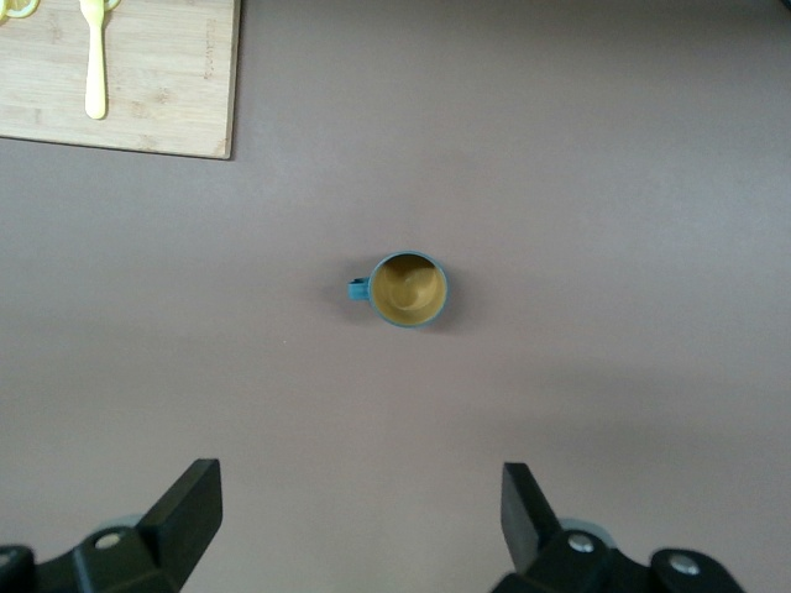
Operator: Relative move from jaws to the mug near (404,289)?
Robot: right: 2.3 centimeters, then up: 2.0 centimeters, then forward: 44.3 centimeters
